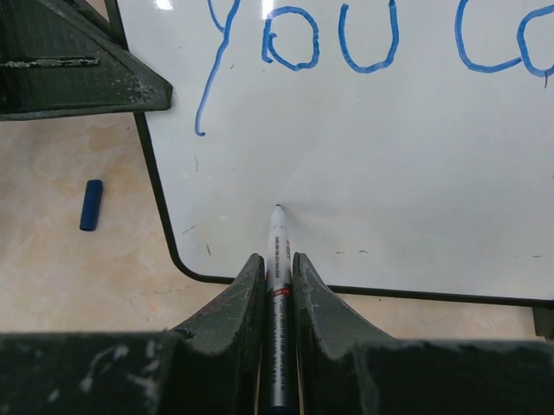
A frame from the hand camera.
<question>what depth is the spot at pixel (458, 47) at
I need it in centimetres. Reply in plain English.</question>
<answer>I'd say 15.0 centimeters.</answer>
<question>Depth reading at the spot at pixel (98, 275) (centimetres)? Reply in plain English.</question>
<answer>It's 29.0 centimeters away.</answer>
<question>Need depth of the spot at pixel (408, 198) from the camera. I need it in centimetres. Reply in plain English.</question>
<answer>19.5 centimeters, roughly.</answer>
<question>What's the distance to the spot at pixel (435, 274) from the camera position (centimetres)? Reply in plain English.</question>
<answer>It's roughly 22.1 centimeters from the lens.</answer>
